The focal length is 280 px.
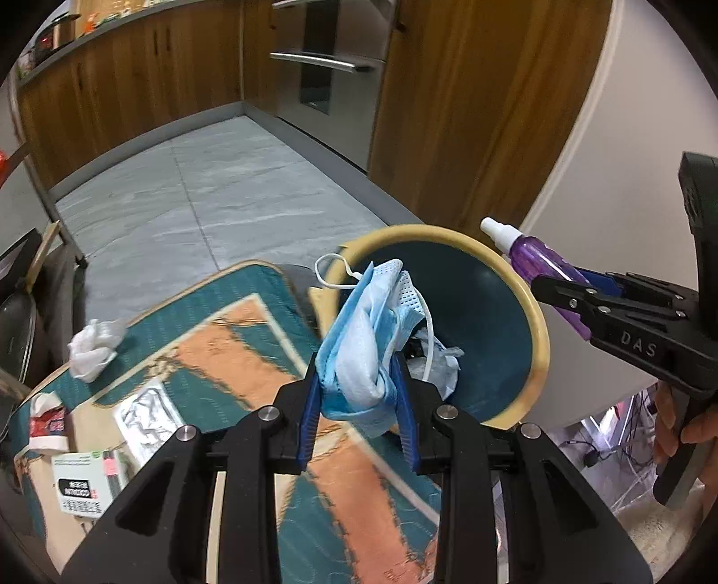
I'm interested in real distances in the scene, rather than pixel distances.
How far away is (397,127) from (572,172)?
0.415 m

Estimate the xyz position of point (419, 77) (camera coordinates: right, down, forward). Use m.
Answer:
(0.127, -0.427, 0.406)

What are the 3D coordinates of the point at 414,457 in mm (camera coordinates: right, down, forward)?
(15, 42, 61)

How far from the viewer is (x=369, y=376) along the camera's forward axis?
0.097m

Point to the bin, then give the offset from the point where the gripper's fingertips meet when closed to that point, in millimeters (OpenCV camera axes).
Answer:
(536, 333), offset (210, 9, 137)

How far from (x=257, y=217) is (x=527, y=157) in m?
0.666

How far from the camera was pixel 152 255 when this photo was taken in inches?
23.54

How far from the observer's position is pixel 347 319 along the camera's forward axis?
122mm

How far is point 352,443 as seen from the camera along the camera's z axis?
21.0cm

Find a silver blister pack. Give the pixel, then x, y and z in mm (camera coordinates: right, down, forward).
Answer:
(146, 413), at (-201, 114, 191)

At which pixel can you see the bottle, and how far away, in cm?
(543, 261), 15.7 cm

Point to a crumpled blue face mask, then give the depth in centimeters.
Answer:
(366, 346), 10.5 centimeters

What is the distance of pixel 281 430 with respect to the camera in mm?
70

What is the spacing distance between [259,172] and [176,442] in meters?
0.972

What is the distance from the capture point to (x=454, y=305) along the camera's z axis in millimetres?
404

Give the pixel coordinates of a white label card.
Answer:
[83, 485]

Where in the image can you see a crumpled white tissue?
[92,348]

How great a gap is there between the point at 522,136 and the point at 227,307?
48.4cm

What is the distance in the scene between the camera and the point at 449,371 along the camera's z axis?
415 millimetres

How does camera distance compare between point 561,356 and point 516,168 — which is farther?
point 516,168

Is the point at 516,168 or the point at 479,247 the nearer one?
the point at 479,247

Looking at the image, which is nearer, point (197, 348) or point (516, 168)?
point (197, 348)

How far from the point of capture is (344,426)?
0.219 metres
